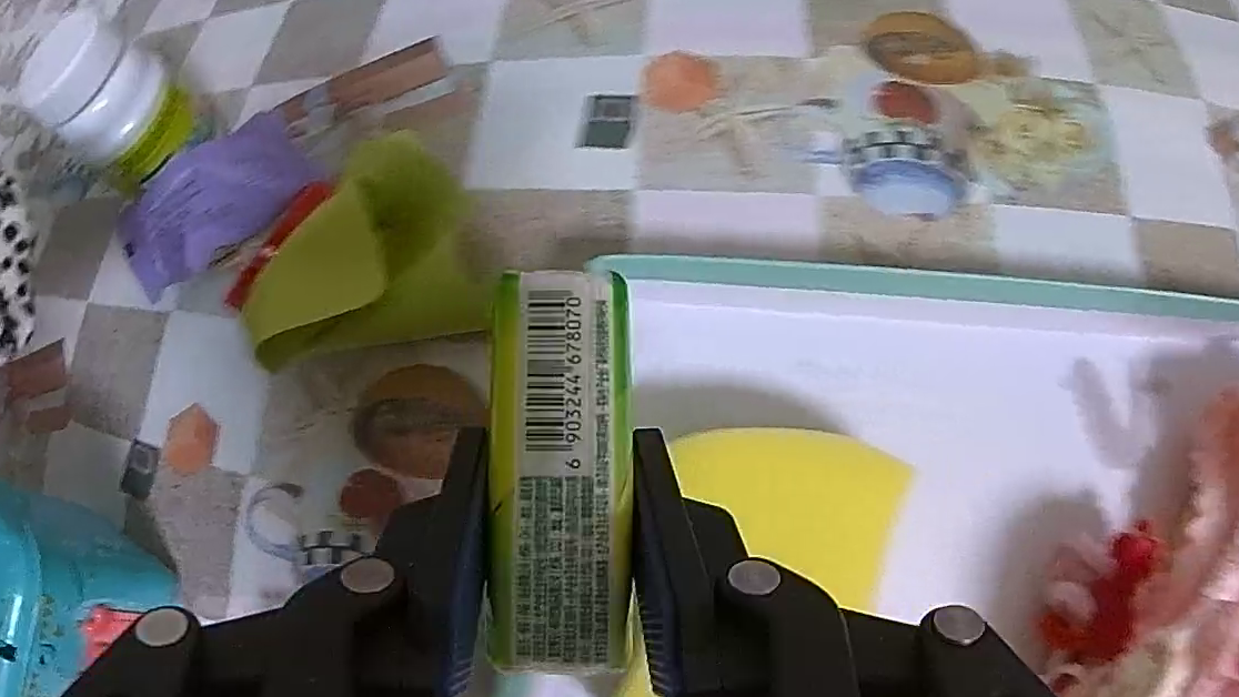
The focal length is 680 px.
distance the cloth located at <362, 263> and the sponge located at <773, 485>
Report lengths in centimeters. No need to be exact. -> Roughly 13 centimeters in a straight line.
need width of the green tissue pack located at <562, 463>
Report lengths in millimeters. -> Something like 21 millimeters.
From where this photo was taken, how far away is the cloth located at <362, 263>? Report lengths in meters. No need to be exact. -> That's 0.20 meters.
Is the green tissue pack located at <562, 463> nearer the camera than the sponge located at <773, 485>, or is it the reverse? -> Should be the green tissue pack.
